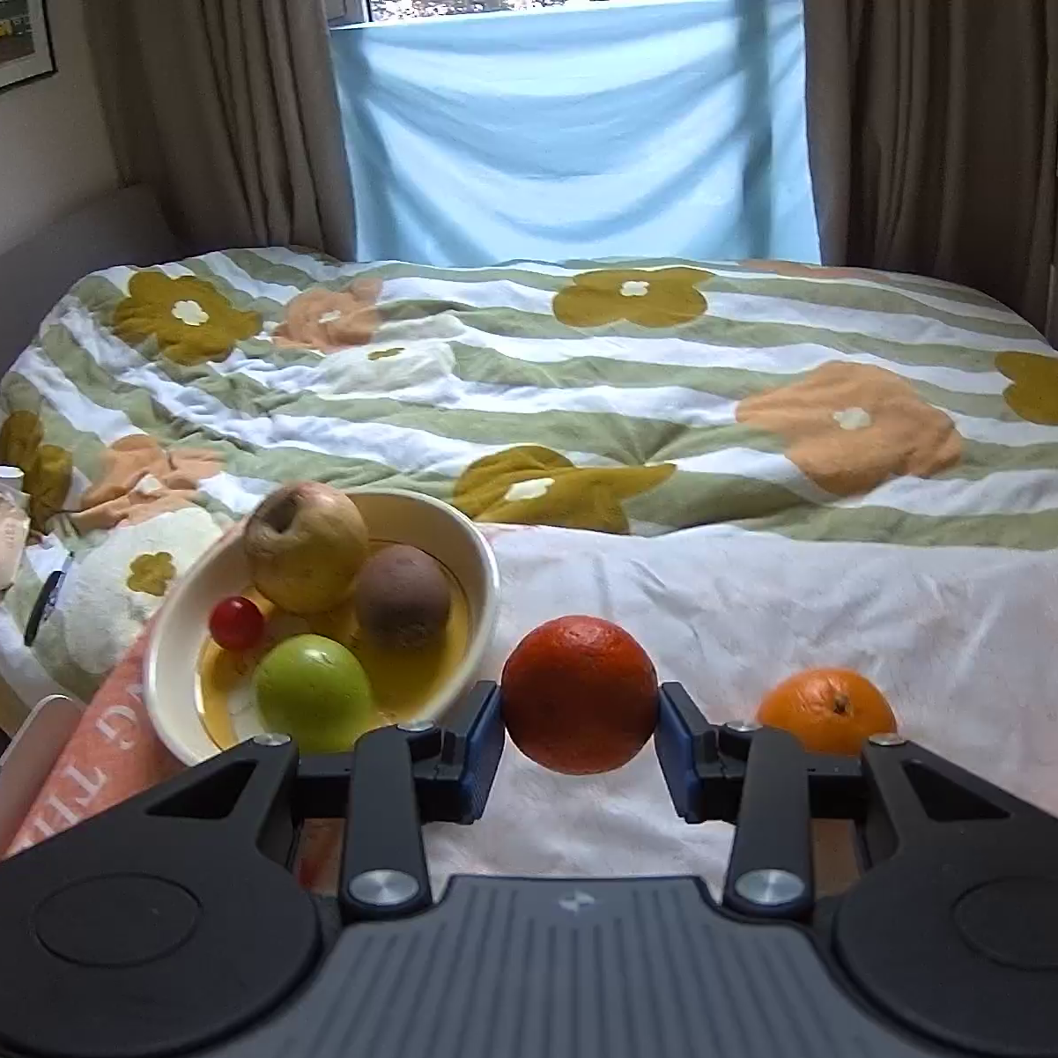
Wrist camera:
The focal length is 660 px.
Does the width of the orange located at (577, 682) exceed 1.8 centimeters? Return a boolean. True
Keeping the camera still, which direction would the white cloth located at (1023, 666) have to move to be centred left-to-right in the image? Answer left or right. left
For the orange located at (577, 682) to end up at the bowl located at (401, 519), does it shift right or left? left
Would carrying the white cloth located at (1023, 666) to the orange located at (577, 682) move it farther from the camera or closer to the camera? closer
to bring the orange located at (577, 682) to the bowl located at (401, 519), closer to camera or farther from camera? farther
